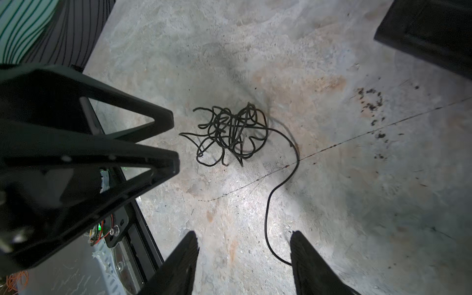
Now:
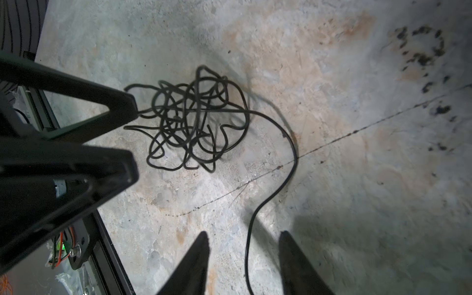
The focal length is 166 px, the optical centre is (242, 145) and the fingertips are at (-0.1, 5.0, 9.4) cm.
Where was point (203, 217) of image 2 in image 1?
[229, 201]
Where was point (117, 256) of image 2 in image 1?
[151, 235]
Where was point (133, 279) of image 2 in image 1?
[165, 253]
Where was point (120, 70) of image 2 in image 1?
[167, 90]
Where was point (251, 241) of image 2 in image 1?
[267, 216]
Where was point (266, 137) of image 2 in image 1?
[278, 146]
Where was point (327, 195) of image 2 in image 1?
[317, 184]
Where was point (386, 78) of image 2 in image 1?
[352, 115]
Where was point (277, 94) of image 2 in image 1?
[287, 119]
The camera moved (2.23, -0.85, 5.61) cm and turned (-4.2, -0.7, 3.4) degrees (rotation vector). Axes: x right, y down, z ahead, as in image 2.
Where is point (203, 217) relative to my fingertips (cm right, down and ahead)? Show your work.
In image 1: (229, 201)
Lens distortion: small
Corrected for the turn = (229, 201) rotated by (4.2, 0.7, -3.4) degrees = (234, 188)
Shift in x = 234 - 203 = 31 px
Pixels from centre = 234 - 242 = -8 px
Depth = (focal length * move right - pixels from centre * move ahead) / shift = (166 * 2.23 - (-8) * 5.61) / 31 = (370.18 - (-44.88)) / 31 = 415.06 / 31 = 13.4 cm
Right of the camera: about -3.2 cm
Down from the camera: about 5.5 cm
Offset = (right, down, depth) - fingertips = (-3.2, 5.5, 13.4) - (-0.1, 5.0, 9.4) = (-3.1, 0.5, 4.0) cm
Would closing now pinch that exact spot? no
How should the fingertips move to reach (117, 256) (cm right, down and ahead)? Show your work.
In image 1: (151, 235)
Lens distortion: small
Corrected for the turn = (151, 235) rotated by (4.2, 0.7, -3.4) degrees = (162, 224)
Shift in x = 162 - 117 = 45 px
Pixels from centre = 162 - 242 = -80 px
Depth = (focal length * move right - pixels from centre * move ahead) / shift = (166 * 2.23 - (-80) * 5.61) / 45 = (370.18 - (-448.8)) / 45 = 818.98 / 45 = 18.2 cm
Right of the camera: about -13.8 cm
Down from the camera: about 11.5 cm
Offset = (right, down, depth) - fingertips = (-13.8, 11.5, 18.2) - (-0.1, 5.0, 9.4) = (-13.7, 6.5, 8.8) cm
Would closing now pinch that exact spot? no
